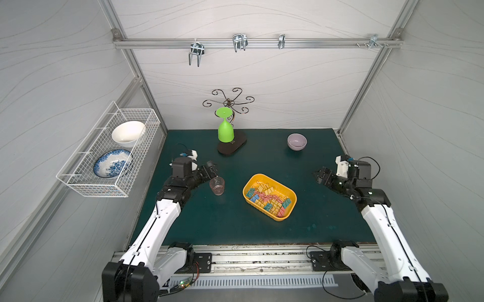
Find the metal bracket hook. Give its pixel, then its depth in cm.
(373, 41), 78.7 cm
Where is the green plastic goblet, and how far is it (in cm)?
(226, 129), 91.4 cm
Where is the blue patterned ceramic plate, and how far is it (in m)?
(115, 162), 0.666 m
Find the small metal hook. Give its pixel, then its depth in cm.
(281, 44), 80.0 cm
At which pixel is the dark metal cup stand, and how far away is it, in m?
(240, 139), 1.183 m
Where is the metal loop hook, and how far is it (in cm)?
(240, 41), 78.2 cm
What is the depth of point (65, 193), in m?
0.54
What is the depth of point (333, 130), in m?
1.27
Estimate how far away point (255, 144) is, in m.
1.16
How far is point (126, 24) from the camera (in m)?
0.79
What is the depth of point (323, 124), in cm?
124.6
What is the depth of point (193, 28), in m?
0.81
